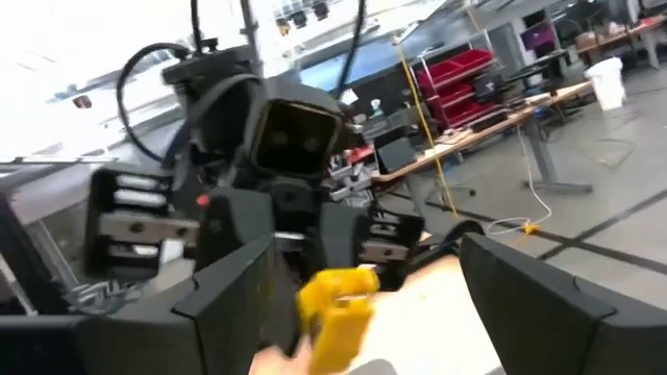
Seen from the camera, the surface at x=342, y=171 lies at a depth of 233 centimetres.
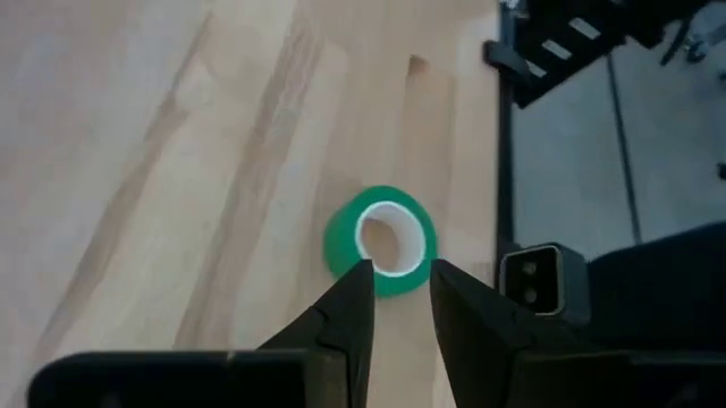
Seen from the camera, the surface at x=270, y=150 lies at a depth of 22 centimetres.
